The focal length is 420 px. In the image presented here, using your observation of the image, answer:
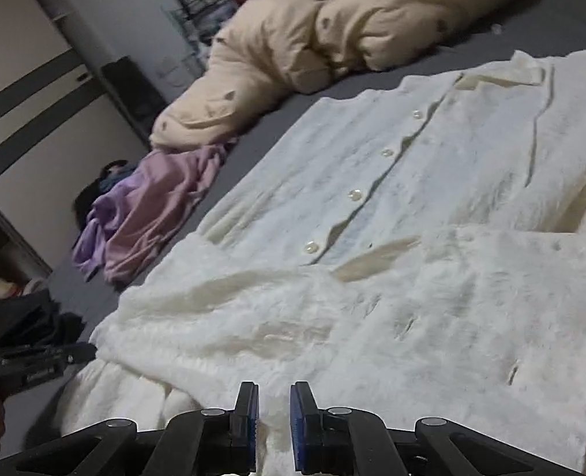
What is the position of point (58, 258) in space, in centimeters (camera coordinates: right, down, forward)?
(-116.1, 8.0, 192.0)

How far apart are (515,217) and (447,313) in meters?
0.10

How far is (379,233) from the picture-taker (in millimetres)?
320

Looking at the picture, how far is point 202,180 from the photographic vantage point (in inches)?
26.72

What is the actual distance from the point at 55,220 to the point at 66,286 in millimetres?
1476

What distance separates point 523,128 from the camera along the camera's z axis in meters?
0.32

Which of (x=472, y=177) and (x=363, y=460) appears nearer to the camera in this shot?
(x=363, y=460)

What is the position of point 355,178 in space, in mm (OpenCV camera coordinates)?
(60, -58, 414)

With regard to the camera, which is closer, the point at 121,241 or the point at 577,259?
the point at 577,259

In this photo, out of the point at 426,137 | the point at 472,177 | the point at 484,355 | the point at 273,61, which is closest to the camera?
the point at 484,355

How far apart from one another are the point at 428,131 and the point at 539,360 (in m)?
0.30

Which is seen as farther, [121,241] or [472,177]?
[121,241]

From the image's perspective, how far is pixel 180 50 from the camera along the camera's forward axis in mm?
2276

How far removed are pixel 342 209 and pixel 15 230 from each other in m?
1.93

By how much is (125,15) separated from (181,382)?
2592mm

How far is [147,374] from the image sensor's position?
11.71 inches

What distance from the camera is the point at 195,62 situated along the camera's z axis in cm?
212.7

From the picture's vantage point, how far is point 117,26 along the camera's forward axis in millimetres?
2262

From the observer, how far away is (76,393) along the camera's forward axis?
349 millimetres

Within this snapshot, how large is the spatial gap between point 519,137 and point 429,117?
14.4 cm

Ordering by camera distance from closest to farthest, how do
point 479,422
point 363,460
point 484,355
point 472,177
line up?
1. point 363,460
2. point 479,422
3. point 484,355
4. point 472,177

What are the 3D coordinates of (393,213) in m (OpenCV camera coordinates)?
(0.078, -0.020, 0.332)

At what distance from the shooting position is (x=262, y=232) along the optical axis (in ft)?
1.38
